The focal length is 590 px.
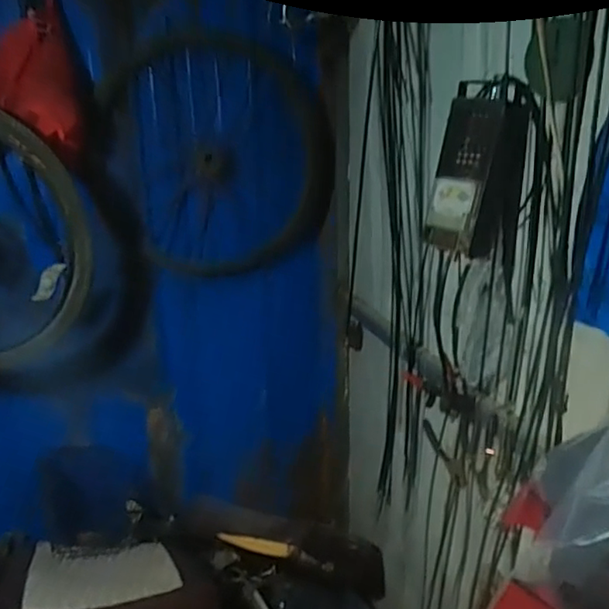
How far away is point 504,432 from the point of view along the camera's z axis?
1.079m

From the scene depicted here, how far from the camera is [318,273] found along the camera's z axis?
6.232ft

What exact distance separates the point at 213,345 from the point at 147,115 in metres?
0.710

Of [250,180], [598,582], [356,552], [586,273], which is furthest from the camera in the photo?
[356,552]

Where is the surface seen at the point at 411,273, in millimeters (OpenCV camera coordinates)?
(251, -72, 1394)

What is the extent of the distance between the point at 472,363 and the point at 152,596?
0.999m

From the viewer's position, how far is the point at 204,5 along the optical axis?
5.137ft

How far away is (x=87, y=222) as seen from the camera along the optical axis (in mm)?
1354

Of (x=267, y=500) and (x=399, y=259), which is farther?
(x=267, y=500)

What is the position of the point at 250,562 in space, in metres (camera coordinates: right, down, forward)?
(-0.167, 0.801, 1.843)

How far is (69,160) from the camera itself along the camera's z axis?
1.342 meters

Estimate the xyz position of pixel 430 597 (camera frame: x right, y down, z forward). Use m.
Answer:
(0.304, 0.708, 1.430)

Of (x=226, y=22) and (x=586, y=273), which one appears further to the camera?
(x=226, y=22)

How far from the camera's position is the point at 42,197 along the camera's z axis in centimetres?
156.4

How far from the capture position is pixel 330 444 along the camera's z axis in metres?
2.176

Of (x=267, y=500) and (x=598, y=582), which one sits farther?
(x=267, y=500)

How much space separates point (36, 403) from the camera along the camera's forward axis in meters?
1.690

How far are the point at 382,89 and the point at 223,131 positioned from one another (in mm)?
543

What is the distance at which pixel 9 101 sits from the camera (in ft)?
4.394

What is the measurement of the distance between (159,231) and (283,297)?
1.416ft

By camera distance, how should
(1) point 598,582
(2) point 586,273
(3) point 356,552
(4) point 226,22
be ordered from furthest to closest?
(3) point 356,552 > (4) point 226,22 > (2) point 586,273 > (1) point 598,582

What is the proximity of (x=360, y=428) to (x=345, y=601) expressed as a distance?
1.892 ft

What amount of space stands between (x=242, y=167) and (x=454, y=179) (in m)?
0.896
